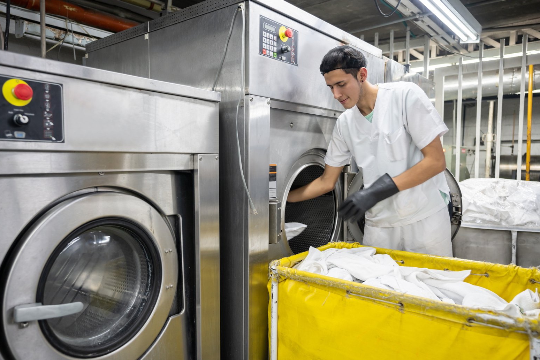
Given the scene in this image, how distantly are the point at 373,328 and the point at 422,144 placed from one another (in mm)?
911

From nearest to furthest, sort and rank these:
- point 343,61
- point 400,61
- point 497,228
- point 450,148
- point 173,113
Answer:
1. point 173,113
2. point 343,61
3. point 497,228
4. point 450,148
5. point 400,61

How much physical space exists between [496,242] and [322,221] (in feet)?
5.25

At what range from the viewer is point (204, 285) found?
139cm

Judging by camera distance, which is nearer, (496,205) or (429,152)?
(429,152)

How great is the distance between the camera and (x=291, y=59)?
5.45 feet

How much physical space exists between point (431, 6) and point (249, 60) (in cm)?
187

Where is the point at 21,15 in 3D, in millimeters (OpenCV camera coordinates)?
(-1431, -946, 2041)

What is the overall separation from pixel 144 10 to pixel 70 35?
27.0 inches

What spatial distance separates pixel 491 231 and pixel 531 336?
2.18 meters

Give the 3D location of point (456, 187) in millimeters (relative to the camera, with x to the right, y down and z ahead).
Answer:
(1075, 42, 2063)

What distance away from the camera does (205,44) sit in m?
1.57

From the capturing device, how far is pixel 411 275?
4.40 feet

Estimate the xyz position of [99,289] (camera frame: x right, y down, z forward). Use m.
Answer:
(-0.57, 0.36, 1.18)

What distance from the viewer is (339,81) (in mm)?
1679

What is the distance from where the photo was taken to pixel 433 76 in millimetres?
4426

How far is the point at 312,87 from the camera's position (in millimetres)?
1805

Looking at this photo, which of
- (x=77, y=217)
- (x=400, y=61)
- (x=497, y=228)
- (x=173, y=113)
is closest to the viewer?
(x=77, y=217)

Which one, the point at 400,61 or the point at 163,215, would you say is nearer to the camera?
the point at 163,215

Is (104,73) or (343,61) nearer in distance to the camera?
(104,73)

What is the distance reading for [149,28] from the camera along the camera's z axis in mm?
1825

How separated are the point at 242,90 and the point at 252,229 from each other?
58 centimetres

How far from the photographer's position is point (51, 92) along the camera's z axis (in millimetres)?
964
